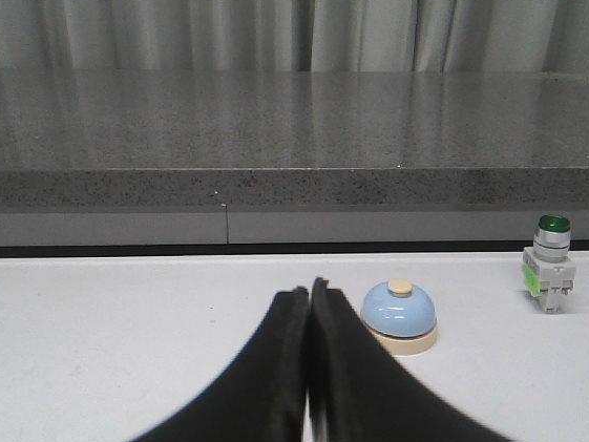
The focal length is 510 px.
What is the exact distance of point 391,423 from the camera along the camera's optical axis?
0.066 m

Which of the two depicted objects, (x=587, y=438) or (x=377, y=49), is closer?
(x=587, y=438)

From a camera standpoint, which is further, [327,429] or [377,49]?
[377,49]

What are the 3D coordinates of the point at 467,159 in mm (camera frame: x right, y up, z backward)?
(180, 64, -531)

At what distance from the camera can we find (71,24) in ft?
3.452

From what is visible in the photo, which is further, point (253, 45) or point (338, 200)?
point (253, 45)

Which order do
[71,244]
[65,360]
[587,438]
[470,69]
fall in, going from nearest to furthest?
[587,438] → [65,360] → [71,244] → [470,69]

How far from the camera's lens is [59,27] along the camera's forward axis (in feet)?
3.552

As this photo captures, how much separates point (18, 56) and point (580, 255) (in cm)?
110.6

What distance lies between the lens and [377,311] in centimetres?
40.8

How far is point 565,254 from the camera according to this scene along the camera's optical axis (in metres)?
0.428

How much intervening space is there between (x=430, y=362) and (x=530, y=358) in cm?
7.7

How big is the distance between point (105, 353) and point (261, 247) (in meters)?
0.204

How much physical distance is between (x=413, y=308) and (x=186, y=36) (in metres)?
0.884

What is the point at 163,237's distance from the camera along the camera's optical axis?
1.801 feet

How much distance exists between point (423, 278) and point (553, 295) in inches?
4.50

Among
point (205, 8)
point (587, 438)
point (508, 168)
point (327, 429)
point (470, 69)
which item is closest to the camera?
point (327, 429)

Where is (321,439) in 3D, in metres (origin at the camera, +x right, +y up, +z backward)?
(0.005, -0.038, -0.091)

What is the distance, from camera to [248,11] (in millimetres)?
1068

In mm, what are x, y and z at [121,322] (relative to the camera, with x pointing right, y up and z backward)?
(-145, -85, -442)

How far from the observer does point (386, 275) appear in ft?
1.672

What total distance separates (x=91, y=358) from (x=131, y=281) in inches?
4.31

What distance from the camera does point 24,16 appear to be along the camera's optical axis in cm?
107.3
